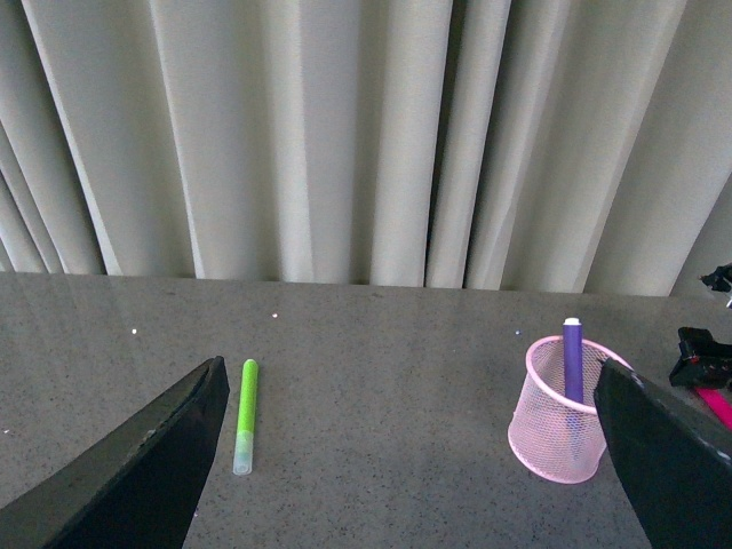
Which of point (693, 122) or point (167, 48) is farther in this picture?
point (693, 122)

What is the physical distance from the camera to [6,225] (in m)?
0.606

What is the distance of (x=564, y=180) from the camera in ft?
1.998

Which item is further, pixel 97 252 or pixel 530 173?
pixel 97 252

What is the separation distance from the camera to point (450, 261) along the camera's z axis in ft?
2.120

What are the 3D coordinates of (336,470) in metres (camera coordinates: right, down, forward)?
(-0.025, 0.164, 0.394)

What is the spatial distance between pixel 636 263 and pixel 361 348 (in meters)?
0.442

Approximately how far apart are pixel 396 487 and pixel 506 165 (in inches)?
15.61

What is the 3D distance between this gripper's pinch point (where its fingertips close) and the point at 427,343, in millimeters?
461

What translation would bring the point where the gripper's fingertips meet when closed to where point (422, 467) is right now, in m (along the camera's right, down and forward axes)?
(0.041, 0.143, 0.300)

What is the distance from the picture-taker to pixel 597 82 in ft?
1.762

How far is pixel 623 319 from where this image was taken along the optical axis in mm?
624

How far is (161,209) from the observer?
2.094 feet

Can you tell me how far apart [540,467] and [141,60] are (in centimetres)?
60.7

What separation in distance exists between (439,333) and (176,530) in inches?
20.08

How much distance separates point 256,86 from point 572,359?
0.464 meters

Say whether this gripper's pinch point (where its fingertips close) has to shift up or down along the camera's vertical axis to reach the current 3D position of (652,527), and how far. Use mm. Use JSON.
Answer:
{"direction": "down", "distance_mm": 24}

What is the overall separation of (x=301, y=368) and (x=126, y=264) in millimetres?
325

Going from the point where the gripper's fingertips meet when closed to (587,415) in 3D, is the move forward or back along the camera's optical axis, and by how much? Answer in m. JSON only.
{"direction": "forward", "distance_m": 0.244}

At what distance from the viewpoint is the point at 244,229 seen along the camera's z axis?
2.116 feet

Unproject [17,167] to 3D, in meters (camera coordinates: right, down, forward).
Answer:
(-0.431, -0.141, 0.559)

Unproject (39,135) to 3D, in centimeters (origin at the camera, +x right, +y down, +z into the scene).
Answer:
(-38.9, -17.4, 53.8)

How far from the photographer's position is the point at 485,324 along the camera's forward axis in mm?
597

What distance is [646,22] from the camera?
48.4cm

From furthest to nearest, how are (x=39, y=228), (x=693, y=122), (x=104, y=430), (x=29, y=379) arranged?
(x=39, y=228) → (x=693, y=122) → (x=29, y=379) → (x=104, y=430)

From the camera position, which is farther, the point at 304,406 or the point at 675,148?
the point at 675,148

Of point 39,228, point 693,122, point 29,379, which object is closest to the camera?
point 29,379
